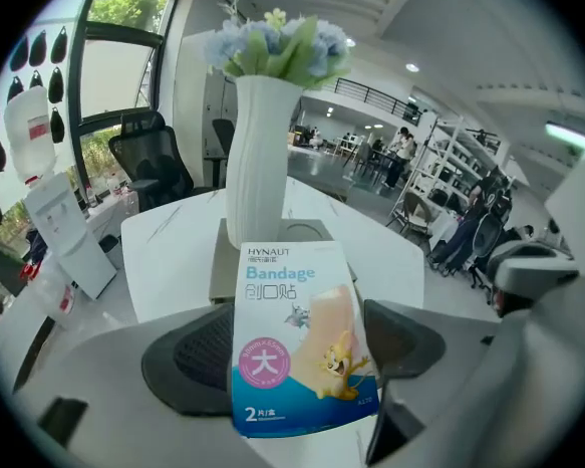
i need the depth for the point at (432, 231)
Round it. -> 180cm
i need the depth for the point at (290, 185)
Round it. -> 67cm
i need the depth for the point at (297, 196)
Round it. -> 59cm
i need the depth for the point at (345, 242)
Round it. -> 42cm
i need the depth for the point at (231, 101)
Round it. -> 139cm
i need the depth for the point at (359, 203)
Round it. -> 259cm
